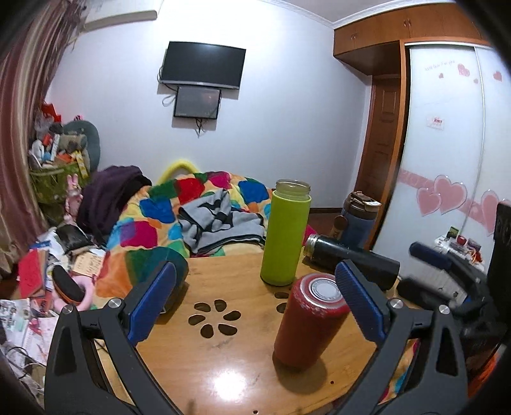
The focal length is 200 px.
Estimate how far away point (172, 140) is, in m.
1.658
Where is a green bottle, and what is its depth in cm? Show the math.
Pixel: (285, 233)
Edges: (266, 230), (303, 235)
Span in pixels = √((303 − 266)² + (235 − 230)²) = 37 px
Physical span ≈ 6.0 cm
Distance = focal length × physical span ÷ span in pixels = 200 × 6.0 ÷ 37 = 32.4 cm
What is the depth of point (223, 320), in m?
0.249
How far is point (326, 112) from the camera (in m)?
2.041
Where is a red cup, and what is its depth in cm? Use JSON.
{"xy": [308, 322], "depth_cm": 13.9}
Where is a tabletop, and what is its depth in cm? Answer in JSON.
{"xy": [224, 367], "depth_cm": 17.6}
